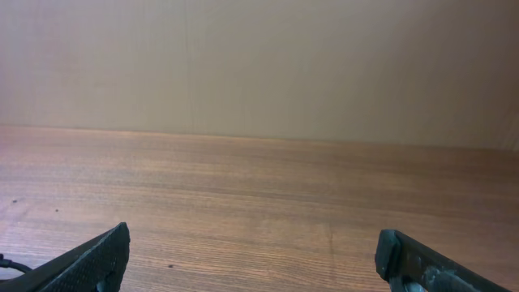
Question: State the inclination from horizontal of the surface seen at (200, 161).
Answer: approximately 0°

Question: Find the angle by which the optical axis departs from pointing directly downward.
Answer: approximately 64°

